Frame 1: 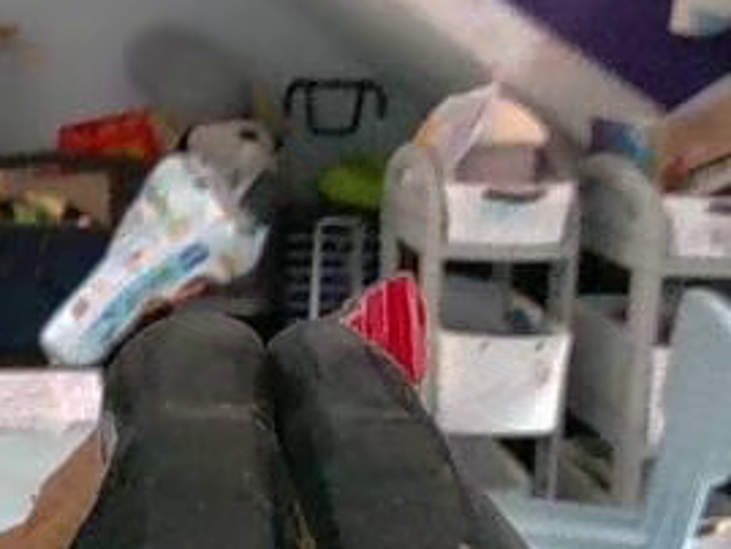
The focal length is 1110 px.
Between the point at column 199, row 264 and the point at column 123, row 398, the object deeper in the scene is the point at column 199, row 264.
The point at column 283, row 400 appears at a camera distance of 8 centimetres.
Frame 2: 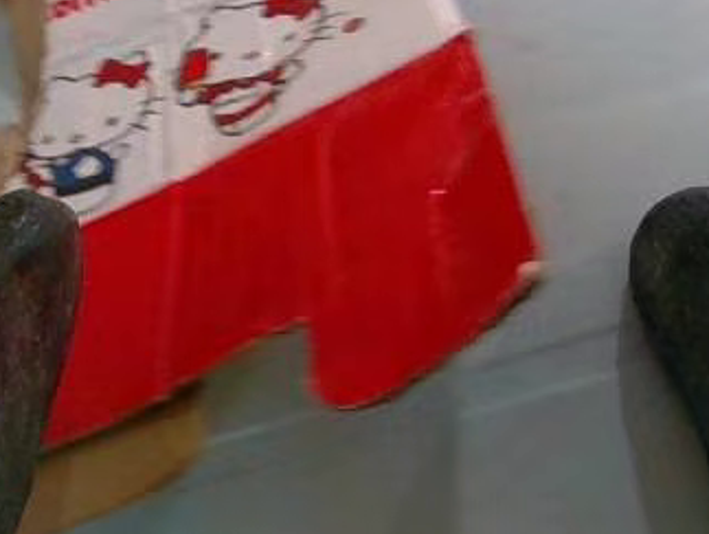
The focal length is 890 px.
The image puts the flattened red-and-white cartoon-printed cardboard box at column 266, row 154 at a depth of 12 centimetres.
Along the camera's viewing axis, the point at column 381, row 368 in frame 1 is 9 centimetres out.
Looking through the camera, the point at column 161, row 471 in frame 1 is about 7 centimetres away.
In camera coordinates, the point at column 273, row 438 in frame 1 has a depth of 8 centimetres.
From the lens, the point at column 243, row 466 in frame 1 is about 7 centimetres away.
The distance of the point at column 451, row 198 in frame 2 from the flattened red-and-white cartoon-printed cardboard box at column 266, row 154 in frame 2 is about 3 centimetres.
